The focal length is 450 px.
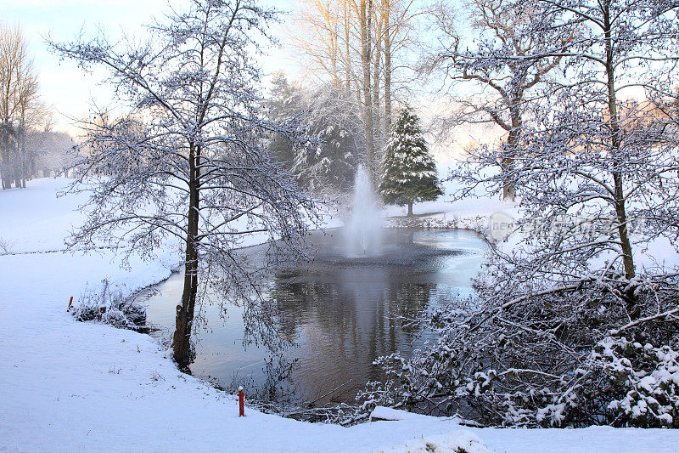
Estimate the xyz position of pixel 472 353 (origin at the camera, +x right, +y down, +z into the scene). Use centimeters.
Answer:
(172, 165, 584)

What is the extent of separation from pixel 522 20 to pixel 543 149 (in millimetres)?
3341

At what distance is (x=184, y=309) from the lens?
843 centimetres

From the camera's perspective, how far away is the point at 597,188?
557cm

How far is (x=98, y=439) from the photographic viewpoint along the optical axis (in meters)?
4.55

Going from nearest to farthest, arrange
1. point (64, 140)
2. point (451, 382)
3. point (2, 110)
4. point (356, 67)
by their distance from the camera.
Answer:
point (451, 382) → point (356, 67) → point (2, 110) → point (64, 140)

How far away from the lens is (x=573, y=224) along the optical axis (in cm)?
582

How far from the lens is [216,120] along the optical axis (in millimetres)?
7926

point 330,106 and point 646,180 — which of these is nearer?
point 646,180

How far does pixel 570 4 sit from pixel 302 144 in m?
4.67

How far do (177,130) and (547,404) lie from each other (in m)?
6.76

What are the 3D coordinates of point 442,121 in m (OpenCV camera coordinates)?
(5.93, -6.06, 25.91)

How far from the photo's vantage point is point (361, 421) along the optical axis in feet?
20.5

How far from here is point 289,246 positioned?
839 centimetres

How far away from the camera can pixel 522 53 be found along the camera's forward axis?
6676mm

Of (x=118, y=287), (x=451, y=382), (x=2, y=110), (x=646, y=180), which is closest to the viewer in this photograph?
(x=646, y=180)

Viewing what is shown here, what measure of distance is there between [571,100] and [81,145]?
23.2 ft

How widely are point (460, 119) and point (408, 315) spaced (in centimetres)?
1574

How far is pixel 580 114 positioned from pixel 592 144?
44 cm

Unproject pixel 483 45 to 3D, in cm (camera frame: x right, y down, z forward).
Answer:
(190, -239, 596)

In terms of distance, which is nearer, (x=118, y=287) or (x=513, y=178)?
(x=513, y=178)

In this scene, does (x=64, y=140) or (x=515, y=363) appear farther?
(x=64, y=140)

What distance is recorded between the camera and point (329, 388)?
732 centimetres
